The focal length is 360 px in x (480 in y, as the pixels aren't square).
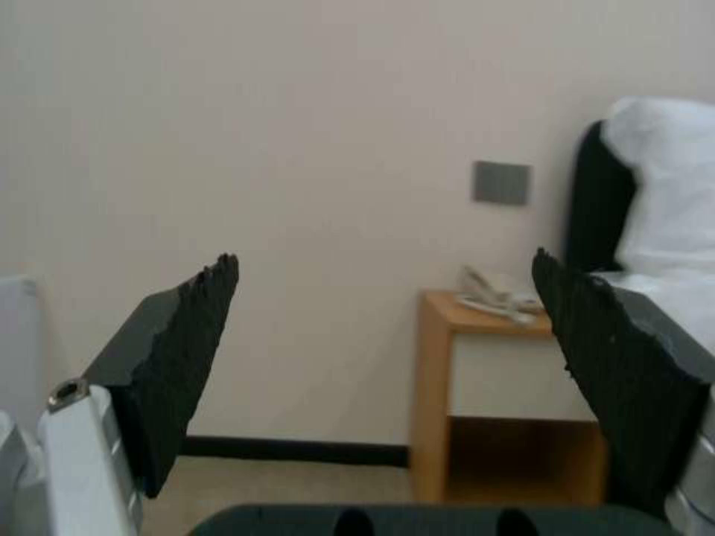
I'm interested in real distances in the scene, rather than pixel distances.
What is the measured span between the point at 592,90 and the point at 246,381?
1.179 m

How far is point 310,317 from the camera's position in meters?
1.051

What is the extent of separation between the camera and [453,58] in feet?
3.273

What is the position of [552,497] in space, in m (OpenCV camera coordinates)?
(0.485, 0.440, 0.898)

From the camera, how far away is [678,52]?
3.375 feet

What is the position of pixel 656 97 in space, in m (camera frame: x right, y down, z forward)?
(0.774, -0.322, 0.938)

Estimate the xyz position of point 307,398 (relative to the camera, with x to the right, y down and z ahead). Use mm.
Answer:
(-149, 300, 1074)

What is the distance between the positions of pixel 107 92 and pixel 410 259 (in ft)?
2.893

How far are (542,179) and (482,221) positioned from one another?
19.6 centimetres

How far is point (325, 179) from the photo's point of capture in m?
1.013

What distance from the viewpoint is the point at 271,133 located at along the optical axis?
3.249ft

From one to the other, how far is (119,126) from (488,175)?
1019 millimetres

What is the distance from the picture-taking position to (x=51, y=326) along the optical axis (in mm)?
1018

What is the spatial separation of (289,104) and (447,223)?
50.7 centimetres

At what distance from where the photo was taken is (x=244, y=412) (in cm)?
106.7

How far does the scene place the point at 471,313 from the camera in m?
0.824

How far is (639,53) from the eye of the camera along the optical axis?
102.4cm

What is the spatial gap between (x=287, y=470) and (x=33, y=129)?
972mm
